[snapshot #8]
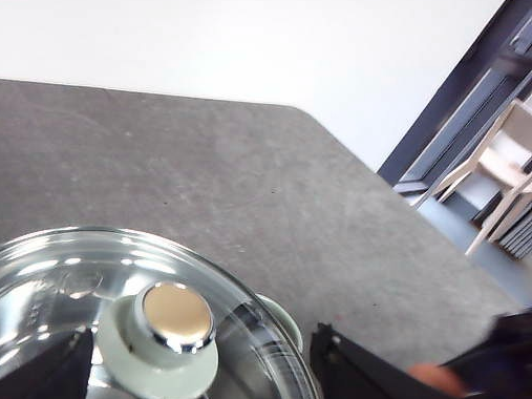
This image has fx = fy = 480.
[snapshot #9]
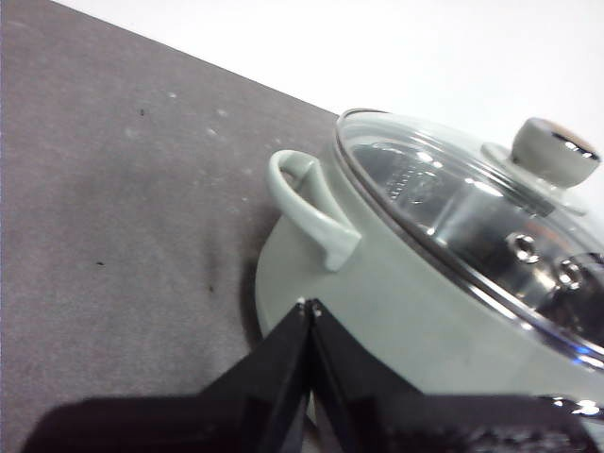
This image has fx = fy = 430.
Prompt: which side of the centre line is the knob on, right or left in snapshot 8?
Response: Left

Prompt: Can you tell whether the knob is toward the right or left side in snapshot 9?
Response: Right

